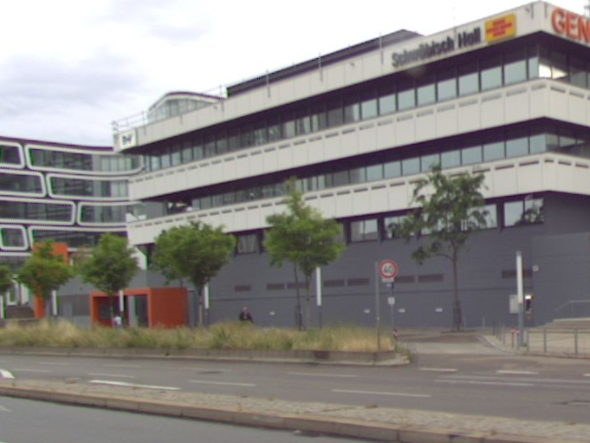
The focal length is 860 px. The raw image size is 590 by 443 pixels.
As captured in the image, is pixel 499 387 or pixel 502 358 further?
pixel 502 358

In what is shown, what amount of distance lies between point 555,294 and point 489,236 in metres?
6.97

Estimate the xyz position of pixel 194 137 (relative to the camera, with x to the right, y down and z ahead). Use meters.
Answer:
(-8.08, -6.77, 76.98)

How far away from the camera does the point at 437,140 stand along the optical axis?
54337mm

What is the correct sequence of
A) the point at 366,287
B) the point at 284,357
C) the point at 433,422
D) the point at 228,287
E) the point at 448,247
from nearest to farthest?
the point at 433,422
the point at 284,357
the point at 448,247
the point at 366,287
the point at 228,287

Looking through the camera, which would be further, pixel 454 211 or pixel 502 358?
pixel 454 211

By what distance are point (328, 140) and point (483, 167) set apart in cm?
1365

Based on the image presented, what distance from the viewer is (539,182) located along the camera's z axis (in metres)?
47.2

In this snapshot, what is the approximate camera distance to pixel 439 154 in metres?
60.0

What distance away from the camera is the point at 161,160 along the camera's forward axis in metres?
81.5

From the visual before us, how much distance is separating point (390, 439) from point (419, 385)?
8264 mm

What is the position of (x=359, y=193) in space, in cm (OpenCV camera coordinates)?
(447, -184, 5937)

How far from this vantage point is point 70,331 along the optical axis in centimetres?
4734

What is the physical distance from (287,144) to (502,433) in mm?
58923

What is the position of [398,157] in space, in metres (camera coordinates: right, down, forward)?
(7.25, -4.40, 61.05)

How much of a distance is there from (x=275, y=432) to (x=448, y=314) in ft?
147

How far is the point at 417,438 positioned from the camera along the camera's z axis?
396 inches

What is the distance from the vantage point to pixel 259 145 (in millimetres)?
67374

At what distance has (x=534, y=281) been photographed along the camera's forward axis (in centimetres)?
4712

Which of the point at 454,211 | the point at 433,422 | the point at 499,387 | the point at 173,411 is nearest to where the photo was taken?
the point at 433,422

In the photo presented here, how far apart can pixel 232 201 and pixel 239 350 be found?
37479 mm

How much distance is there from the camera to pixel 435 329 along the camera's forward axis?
50269 millimetres

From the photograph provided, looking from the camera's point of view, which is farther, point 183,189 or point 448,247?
point 183,189
